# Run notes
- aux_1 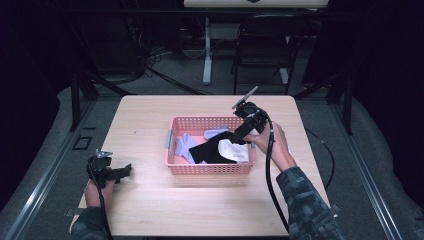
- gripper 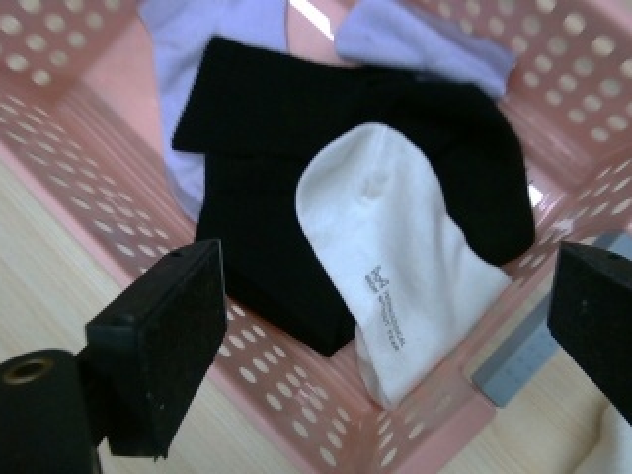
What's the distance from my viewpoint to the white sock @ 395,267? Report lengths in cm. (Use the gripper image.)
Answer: 21cm
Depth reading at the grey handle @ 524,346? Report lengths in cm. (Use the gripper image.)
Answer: 15cm
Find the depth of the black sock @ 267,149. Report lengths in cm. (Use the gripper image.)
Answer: 23cm
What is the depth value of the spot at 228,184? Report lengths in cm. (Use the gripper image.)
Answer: 23cm
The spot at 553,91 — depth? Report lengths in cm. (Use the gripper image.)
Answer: 21cm
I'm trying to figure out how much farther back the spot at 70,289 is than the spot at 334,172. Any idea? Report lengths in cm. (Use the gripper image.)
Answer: 6cm
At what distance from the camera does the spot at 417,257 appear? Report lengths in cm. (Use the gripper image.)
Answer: 20cm
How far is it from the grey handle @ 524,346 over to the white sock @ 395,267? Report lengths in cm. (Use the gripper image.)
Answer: 7cm
